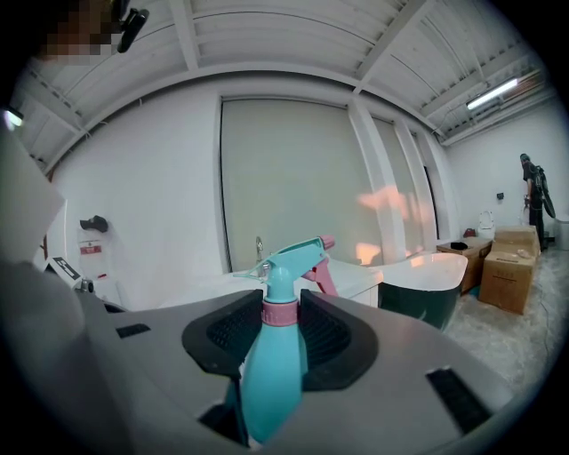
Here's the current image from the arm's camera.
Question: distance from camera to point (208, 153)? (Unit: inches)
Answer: That's 35.2 in.

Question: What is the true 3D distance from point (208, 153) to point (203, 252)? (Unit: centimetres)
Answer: They're about 75.9 cm apart.

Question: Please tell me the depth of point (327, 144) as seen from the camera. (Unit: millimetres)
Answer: Its depth is about 1316 mm.

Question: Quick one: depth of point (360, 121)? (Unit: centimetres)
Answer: Roughly 132.9 cm from the viewpoint.

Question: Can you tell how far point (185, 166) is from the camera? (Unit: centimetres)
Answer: About 85.0 cm.

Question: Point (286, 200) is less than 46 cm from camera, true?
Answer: no

